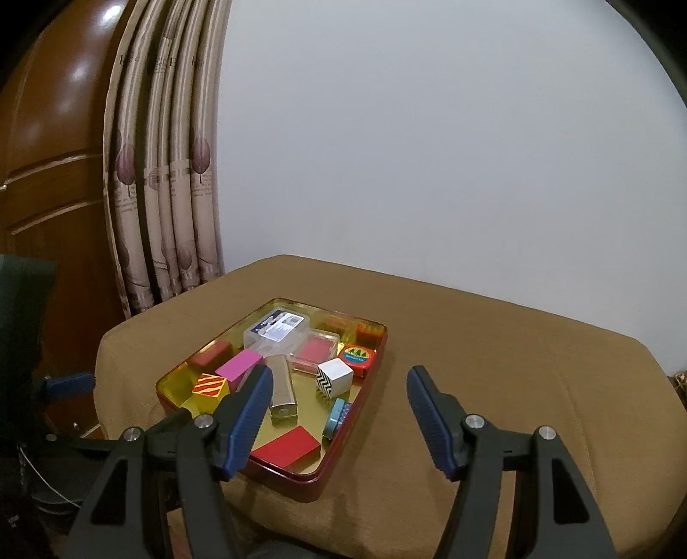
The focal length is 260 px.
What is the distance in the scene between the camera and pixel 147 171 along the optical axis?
0.61m

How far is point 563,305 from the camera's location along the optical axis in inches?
19.42

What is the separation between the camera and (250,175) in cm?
78.2

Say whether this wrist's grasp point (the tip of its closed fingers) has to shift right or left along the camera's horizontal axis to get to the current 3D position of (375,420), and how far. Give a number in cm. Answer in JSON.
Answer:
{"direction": "right", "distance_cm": 3.8}

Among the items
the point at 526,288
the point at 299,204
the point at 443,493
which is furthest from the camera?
the point at 299,204

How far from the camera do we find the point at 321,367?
29.0 centimetres

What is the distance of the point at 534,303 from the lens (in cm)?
53.4

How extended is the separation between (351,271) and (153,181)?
0.71 meters

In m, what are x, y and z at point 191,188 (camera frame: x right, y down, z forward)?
(-0.531, -0.389, 0.799)

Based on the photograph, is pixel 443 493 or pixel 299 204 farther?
pixel 299 204

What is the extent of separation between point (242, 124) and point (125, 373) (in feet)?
2.71

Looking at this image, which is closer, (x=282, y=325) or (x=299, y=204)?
(x=282, y=325)

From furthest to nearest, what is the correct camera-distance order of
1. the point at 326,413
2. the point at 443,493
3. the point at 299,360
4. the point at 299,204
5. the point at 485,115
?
the point at 299,204 → the point at 485,115 → the point at 299,360 → the point at 326,413 → the point at 443,493

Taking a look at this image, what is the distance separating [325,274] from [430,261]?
0.27 meters

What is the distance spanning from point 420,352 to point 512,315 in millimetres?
282

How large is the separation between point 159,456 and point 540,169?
0.72 m

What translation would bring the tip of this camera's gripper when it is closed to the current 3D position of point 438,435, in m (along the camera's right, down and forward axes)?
(0.032, 0.010, -0.054)

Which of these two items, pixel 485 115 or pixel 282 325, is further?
pixel 485 115

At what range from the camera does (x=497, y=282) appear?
1.867 feet

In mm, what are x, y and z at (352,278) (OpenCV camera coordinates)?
(35, -43, 643)

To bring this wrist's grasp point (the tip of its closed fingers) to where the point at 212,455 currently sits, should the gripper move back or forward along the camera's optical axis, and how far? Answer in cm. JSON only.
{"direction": "back", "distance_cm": 6.4}

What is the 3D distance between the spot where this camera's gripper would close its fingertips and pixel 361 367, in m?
0.20

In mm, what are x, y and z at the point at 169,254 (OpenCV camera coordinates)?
(-591, -145, 787)

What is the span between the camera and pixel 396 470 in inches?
7.78

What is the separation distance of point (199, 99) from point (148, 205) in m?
0.43

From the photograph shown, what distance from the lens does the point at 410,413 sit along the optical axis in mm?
264

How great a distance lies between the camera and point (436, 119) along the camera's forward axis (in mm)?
491
